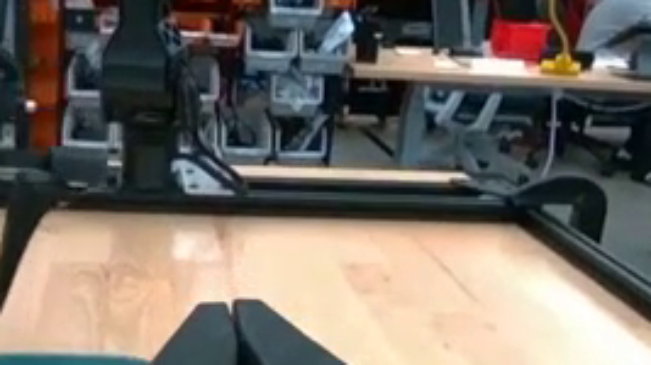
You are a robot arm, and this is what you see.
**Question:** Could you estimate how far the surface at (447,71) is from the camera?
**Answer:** ~2.50 m

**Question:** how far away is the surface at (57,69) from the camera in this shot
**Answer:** ~2.40 m

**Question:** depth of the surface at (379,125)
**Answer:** ~3.73 m

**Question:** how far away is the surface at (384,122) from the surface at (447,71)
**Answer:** ~1.23 m

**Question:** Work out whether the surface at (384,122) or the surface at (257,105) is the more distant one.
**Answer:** The surface at (384,122)

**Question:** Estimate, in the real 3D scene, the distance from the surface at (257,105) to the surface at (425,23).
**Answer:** ~1.63 m

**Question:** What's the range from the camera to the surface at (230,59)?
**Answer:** ~2.28 m

